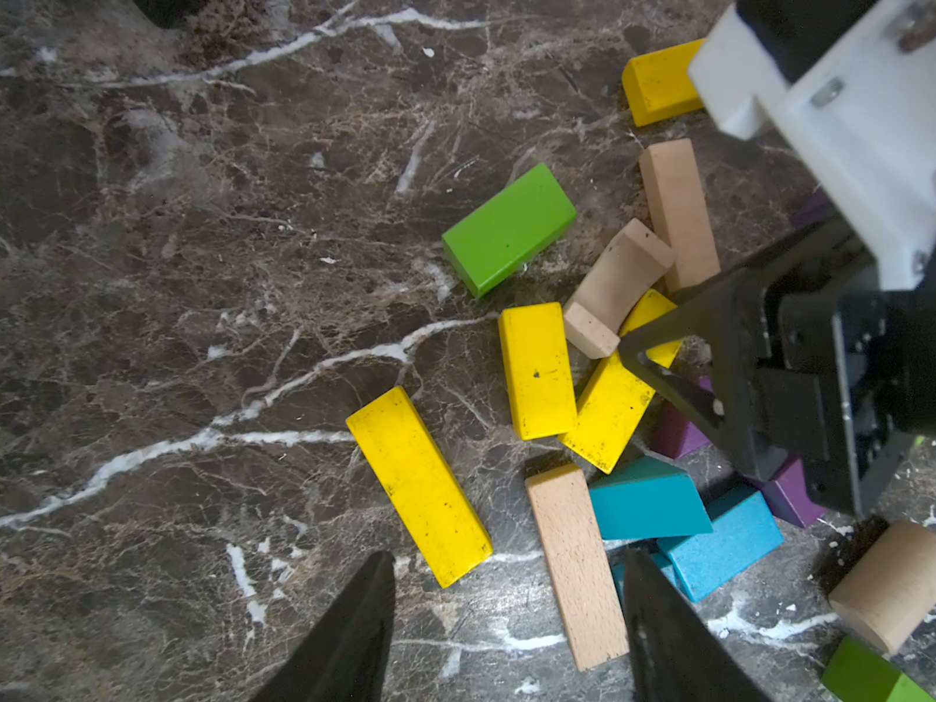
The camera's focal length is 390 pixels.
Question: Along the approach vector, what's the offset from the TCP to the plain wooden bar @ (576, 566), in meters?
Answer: 0.066 meters.

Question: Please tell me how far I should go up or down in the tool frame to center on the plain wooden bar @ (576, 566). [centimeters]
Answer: Down: 9.0 centimeters.

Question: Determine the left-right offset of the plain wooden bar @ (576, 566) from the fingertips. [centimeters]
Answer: Right: 3.4 centimeters.

